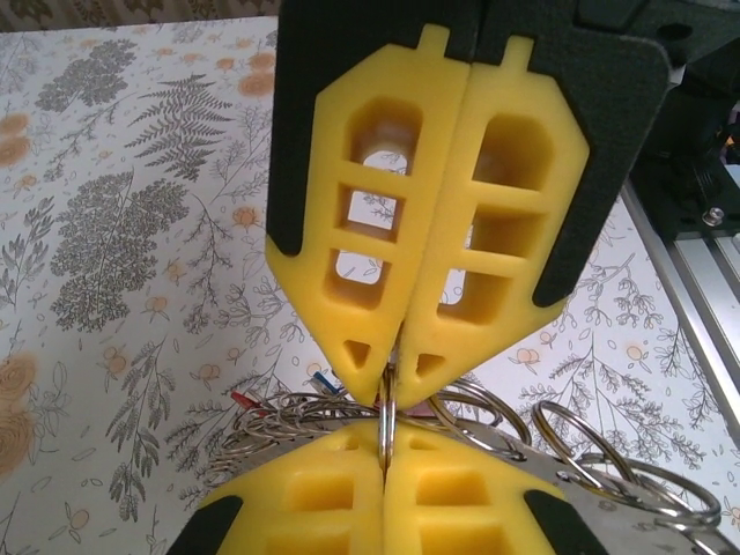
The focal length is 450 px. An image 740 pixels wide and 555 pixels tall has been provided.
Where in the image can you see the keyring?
(387,417)

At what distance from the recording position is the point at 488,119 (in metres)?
0.06

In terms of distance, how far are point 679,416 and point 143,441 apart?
1.035 ft

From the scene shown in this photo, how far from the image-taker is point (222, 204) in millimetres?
367

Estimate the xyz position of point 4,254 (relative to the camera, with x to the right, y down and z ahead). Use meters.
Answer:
(-0.288, -0.018, 0.347)

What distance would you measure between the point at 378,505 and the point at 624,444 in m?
0.25

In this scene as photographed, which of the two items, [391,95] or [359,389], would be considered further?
[359,389]

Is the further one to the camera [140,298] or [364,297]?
[140,298]

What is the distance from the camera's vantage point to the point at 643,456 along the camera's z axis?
24.9cm

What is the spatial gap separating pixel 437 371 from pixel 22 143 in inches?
19.66

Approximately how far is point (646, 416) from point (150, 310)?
0.33 meters

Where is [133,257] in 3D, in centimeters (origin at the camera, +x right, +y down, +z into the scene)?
(-18.3, -1.6, 34.0)

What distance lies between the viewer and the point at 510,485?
2.59 inches

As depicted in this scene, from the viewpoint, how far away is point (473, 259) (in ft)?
0.24

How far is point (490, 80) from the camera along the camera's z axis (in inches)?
2.41

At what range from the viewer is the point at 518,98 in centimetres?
6.2

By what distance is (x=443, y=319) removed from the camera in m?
0.08

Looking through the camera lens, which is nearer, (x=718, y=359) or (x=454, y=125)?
(x=454, y=125)
